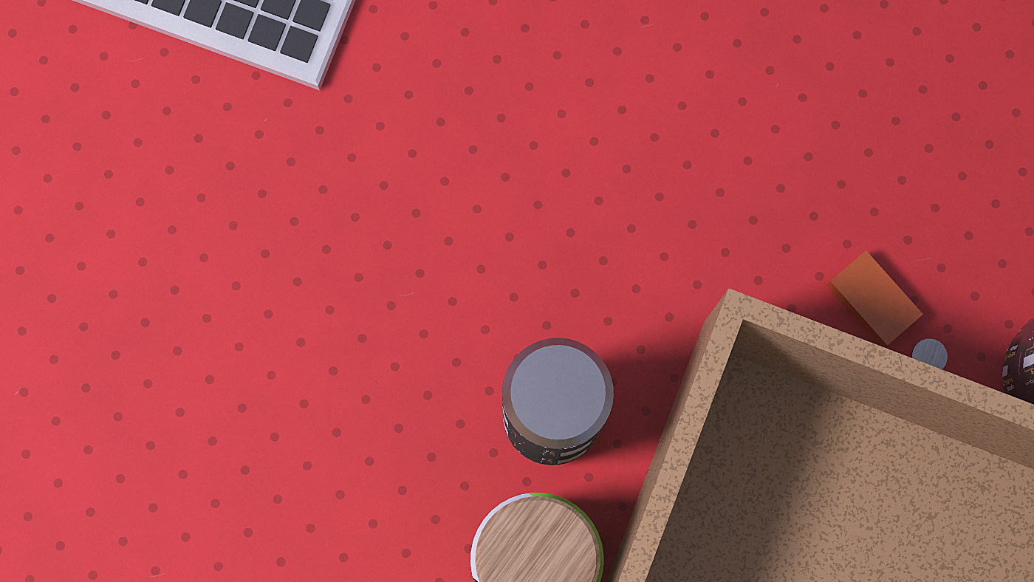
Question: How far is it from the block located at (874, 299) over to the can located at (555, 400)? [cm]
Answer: 22.1 centimetres

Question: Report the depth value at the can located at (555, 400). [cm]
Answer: 92.0 centimetres

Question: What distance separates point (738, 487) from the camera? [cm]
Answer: 104.5 centimetres

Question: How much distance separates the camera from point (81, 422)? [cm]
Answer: 105.2 centimetres

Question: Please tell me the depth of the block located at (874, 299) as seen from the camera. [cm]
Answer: 104.8 centimetres

